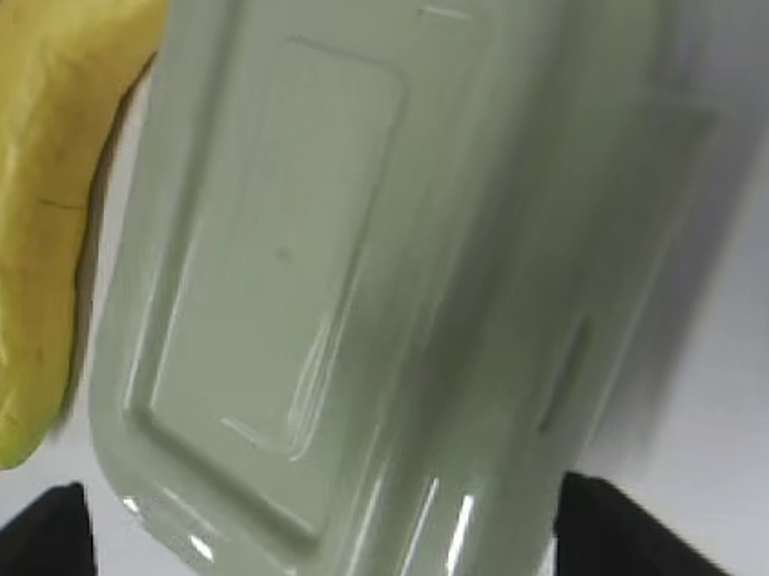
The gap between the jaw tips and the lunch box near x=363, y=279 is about 0.05 m.
